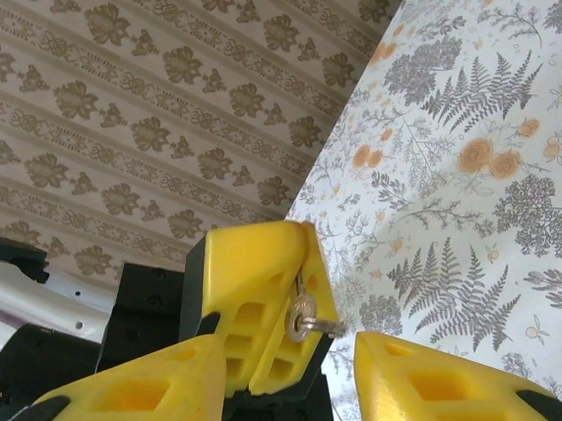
For the surface at (x=530, y=359) versus the key at (x=301, y=317), the deeper object is the surface at (x=530, y=359).
For the surface at (x=439, y=359) versus the surface at (x=135, y=330), the deeper object is the surface at (x=135, y=330).
For the surface at (x=61, y=102) versus the surface at (x=434, y=387), the deeper object is the surface at (x=61, y=102).
For the surface at (x=76, y=384) versus the surface at (x=150, y=106), the deeper object is the surface at (x=150, y=106).
